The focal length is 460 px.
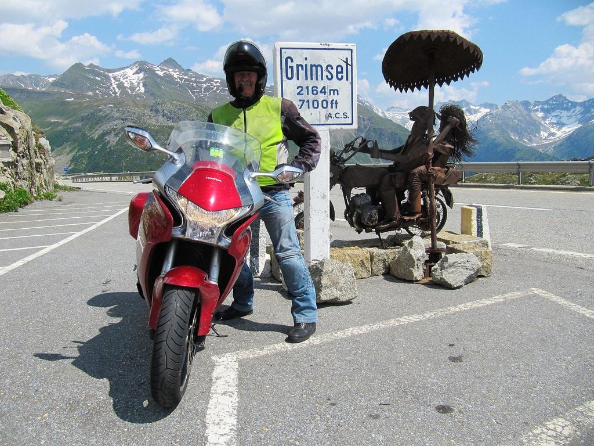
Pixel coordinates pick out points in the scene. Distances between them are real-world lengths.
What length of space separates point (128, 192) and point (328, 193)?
2037 centimetres

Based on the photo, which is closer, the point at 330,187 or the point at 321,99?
the point at 321,99

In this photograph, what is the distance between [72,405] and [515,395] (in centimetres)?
235

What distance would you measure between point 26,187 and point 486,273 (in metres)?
14.1

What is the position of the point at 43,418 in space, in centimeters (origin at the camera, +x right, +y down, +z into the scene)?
(-125, 96, 229)

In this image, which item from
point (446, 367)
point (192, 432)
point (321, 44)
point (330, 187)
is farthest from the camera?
point (330, 187)

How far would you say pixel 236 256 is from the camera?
265 centimetres

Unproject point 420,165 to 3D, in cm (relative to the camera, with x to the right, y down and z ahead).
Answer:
(150, -70, 564)

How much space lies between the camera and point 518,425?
223 centimetres

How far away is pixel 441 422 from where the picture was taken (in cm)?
226

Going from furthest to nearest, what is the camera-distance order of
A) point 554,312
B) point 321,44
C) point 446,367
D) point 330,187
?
point 330,187
point 321,44
point 554,312
point 446,367

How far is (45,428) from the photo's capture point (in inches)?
86.9

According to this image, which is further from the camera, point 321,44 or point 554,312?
point 321,44

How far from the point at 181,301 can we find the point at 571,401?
82.5 inches

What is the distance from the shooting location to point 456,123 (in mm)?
5699

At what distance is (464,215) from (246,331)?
4.12m

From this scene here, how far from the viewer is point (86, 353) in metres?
3.05

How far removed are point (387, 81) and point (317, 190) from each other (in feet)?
6.71

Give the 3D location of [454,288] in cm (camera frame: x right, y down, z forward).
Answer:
(155, 64, 456)

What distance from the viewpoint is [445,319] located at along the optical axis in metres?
3.71

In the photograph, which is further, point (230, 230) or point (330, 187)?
point (330, 187)

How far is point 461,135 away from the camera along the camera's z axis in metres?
6.11

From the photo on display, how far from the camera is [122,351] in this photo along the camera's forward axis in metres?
3.08
